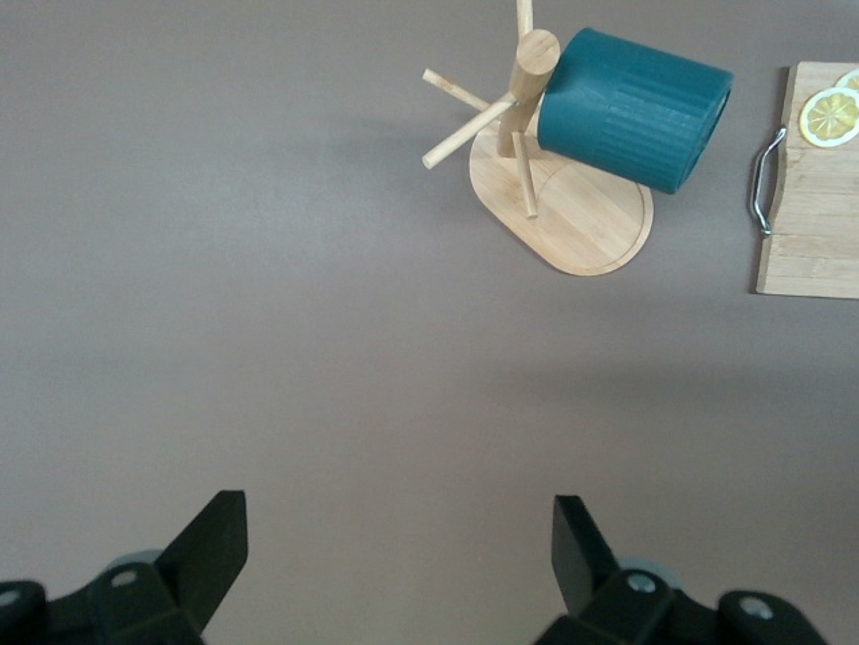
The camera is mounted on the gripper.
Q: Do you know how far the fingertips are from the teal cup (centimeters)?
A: 28.4
